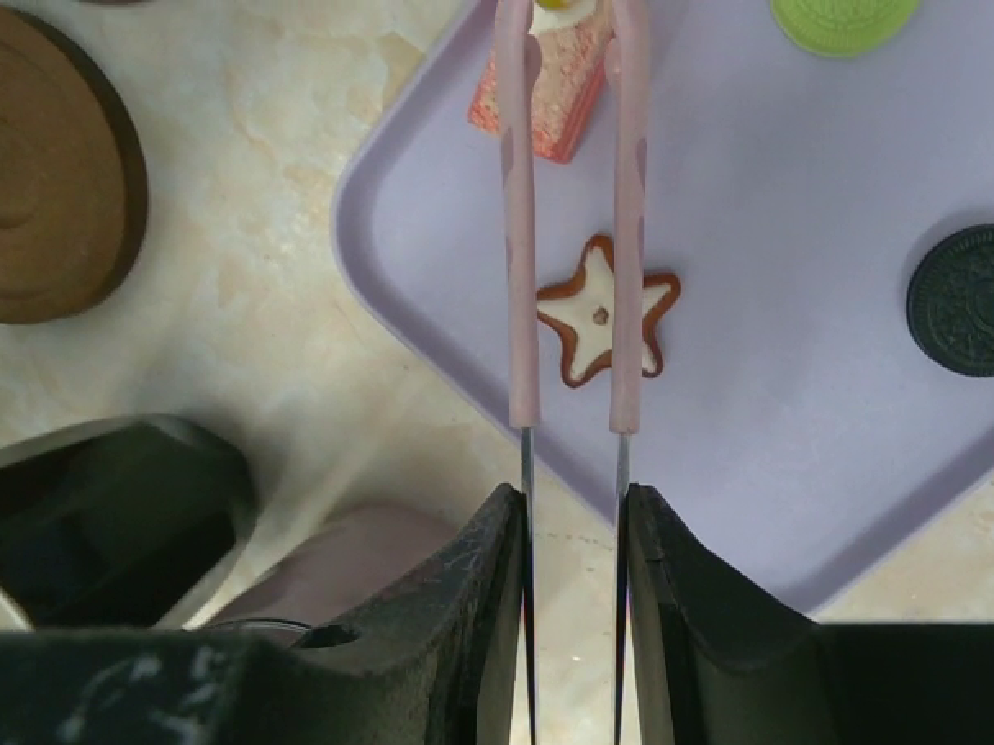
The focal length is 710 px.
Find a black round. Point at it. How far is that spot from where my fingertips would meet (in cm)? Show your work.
Where the fingertips would meet: at (581, 495), depth ≈ 14.9 cm
Black round: at (988, 290), depth ≈ 21.4 cm
Ahead = object depth - fingertip depth = 21.4 - 14.9 = 6.5 cm
Right of the fingertips ≈ 12.2 cm
Down from the fingertips ≈ -5.3 cm
Distance = √(ahead² + right² + down²) = √(6.5² + 12.2² + (-5.3)²) = 14.8 cm
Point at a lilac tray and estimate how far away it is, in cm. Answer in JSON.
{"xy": [814, 441], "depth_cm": 24.5}
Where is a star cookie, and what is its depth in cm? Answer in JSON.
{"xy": [572, 302], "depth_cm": 23.2}
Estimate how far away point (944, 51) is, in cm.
20.6
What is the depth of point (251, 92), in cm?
23.7
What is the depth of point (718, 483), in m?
0.25
